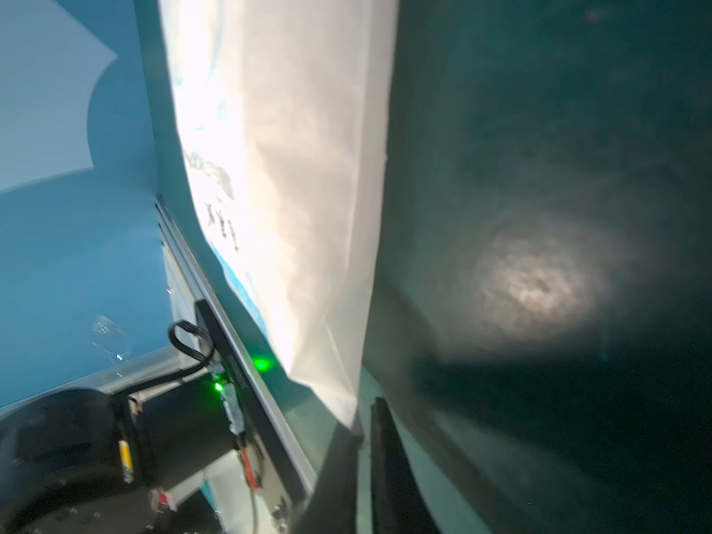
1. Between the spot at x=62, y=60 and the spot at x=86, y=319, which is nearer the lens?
The spot at x=62, y=60.
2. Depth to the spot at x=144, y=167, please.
40.0 cm.
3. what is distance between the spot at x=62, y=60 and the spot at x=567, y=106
46.6 cm.
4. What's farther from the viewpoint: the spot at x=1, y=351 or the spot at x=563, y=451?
The spot at x=1, y=351.
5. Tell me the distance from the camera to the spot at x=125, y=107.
35.5 cm.
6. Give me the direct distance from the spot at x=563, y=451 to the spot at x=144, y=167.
49.9 cm.
